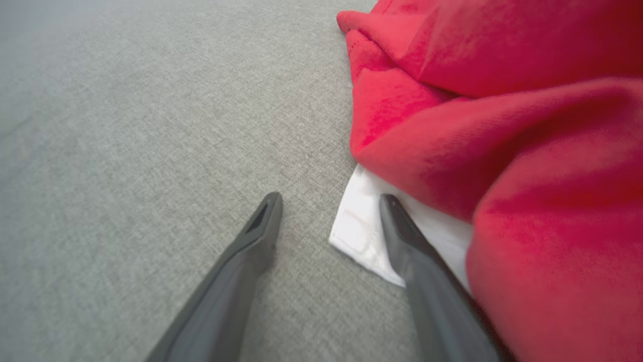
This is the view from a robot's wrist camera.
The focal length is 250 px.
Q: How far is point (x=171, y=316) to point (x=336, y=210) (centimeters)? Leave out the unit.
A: 6.7
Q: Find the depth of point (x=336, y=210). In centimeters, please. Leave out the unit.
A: 9.8
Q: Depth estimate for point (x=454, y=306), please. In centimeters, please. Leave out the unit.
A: 6.0
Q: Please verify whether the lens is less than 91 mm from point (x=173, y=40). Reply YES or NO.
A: NO.
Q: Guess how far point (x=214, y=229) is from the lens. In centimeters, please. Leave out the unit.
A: 9.7
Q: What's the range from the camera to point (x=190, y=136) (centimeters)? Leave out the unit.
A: 12.8
